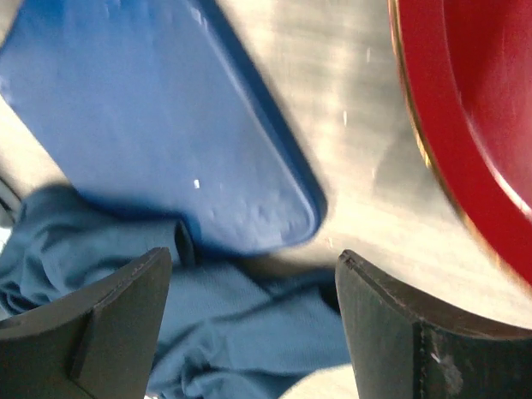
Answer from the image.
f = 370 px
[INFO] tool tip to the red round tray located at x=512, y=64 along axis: 27 mm
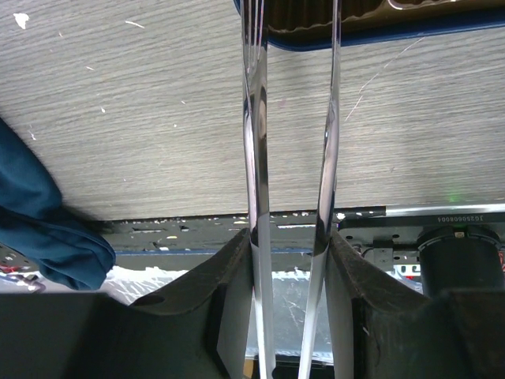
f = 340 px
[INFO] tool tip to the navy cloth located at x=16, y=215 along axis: 99 mm
